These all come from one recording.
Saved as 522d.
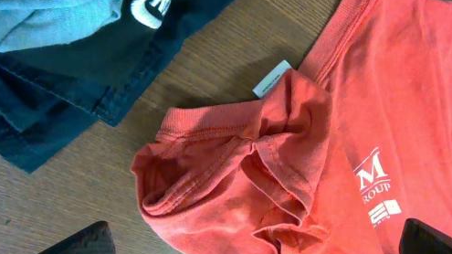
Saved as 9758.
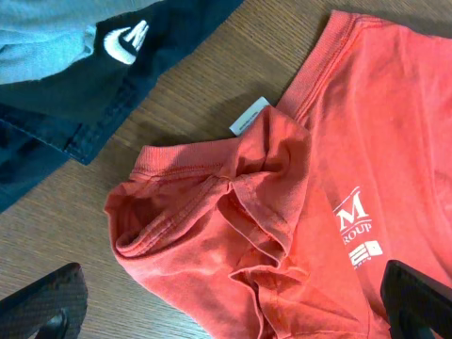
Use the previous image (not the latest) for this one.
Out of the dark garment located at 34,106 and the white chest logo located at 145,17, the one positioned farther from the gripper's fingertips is the dark garment.
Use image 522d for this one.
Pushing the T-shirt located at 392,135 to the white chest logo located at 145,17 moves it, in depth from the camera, closer
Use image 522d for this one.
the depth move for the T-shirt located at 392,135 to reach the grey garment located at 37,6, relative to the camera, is closer
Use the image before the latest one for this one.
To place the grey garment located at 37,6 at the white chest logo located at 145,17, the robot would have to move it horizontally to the right in the image.
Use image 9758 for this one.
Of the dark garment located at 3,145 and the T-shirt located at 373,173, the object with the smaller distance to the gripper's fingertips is the dark garment.
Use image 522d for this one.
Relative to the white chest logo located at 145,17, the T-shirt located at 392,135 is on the right in the image.
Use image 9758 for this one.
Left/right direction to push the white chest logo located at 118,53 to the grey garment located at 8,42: left.
